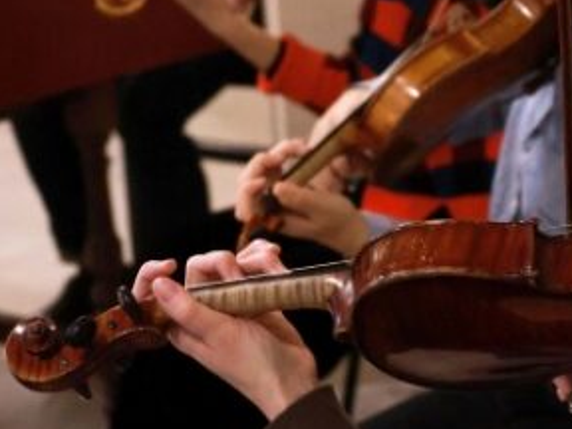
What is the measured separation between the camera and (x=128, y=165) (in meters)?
3.41

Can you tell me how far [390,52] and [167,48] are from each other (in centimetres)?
80

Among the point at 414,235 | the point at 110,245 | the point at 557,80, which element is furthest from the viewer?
the point at 110,245

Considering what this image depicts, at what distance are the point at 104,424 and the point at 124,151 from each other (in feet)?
1.75

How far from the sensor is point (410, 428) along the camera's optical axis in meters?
1.96

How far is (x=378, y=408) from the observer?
313 cm

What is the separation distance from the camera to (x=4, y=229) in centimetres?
431

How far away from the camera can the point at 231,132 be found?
485 cm

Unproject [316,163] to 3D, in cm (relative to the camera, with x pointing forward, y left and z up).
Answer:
(196, -3, 5)

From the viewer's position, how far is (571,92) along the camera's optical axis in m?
1.60

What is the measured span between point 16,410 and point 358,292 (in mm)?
2111

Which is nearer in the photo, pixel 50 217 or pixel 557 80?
pixel 557 80

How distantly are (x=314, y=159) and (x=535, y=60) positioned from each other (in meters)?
0.26

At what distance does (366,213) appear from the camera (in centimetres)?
223

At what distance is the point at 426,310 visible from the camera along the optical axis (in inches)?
48.6

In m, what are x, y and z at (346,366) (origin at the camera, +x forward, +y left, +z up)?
(3.01, -0.10, -0.24)

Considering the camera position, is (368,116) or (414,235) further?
(368,116)

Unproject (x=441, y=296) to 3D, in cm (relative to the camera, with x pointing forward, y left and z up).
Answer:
(122, -10, -5)

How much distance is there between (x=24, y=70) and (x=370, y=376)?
844 mm

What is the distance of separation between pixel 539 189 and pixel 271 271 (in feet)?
1.75

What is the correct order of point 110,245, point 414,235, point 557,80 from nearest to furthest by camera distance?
point 414,235, point 557,80, point 110,245

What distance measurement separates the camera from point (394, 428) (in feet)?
6.43
